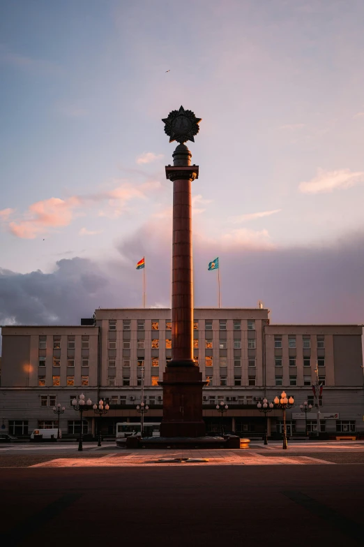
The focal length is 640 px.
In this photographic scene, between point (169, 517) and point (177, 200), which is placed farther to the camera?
point (177, 200)

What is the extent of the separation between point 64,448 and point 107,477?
3220cm

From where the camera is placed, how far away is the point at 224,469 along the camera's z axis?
2962cm

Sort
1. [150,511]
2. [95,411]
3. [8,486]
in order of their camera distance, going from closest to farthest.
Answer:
[150,511]
[8,486]
[95,411]

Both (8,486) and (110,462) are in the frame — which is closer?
(8,486)

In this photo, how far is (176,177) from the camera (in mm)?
55375

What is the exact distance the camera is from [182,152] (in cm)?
5662

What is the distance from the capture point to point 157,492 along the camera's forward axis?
64.9 ft

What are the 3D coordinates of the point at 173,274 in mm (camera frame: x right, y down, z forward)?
(-728, 116, 53625)

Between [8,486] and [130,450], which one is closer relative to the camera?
[8,486]

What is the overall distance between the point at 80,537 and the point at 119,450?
1500 inches

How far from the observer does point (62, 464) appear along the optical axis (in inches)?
1331

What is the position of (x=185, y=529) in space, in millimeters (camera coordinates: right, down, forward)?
(80, 5317, 13344)

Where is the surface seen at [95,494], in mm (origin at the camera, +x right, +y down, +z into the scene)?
(-2615, 6691, 19500)

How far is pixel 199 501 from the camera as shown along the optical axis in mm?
17578

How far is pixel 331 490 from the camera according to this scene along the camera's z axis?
65.7ft

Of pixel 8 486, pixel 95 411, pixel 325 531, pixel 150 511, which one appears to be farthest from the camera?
pixel 95 411

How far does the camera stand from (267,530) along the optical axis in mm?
13227

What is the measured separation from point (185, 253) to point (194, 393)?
11489mm

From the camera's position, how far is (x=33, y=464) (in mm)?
33656

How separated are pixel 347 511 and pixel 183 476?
35.4ft

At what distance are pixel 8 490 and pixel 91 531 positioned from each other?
841 cm

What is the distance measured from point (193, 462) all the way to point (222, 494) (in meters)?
15.1
